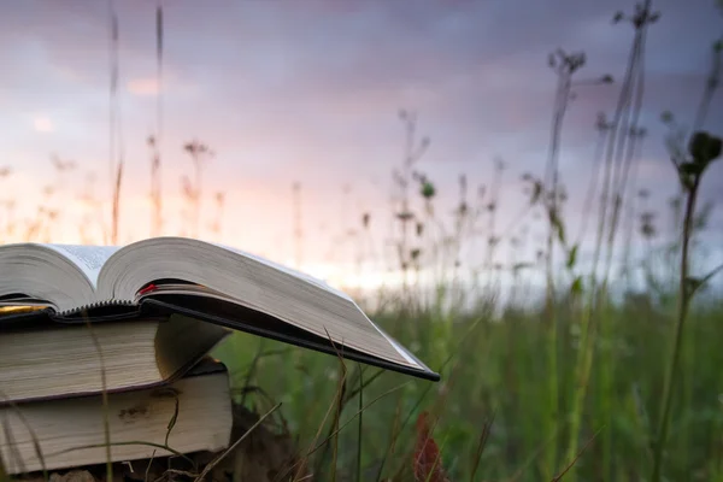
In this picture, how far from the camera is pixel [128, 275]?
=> Roughly 0.485 m
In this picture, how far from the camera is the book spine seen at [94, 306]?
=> Roughly 0.487 m
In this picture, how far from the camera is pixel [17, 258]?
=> Roughly 0.507 m
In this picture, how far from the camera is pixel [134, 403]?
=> Roughly 0.518 m
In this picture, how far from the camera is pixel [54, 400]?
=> Roughly 0.506 m
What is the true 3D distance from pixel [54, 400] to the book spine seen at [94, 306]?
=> Roughly 0.057 m
